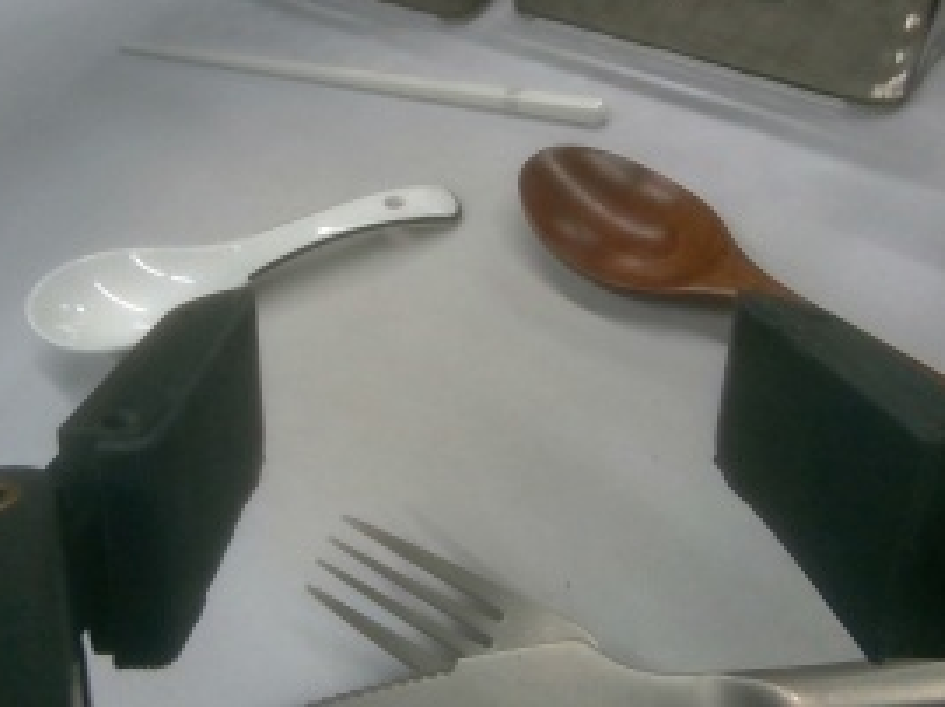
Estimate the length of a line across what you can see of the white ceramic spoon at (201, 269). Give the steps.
Physical size ≈ 13.2 cm
Opposite edges: (29, 327), (444, 189)
Size in the image = √((444 - 29)² + (327 - 189)²) = 437 px
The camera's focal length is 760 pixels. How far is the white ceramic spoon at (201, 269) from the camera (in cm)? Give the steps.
Distance = focal length · physical size / size in the image = 760 · 13.2 / 437 = 23.0 cm
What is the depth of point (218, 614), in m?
0.178
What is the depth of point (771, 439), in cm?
8.7
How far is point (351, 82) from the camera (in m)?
0.304
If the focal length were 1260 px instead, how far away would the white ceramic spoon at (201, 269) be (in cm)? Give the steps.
Distance = focal length · physical size / size in the image = 1260 · 13.2 / 437 = 38.1 cm
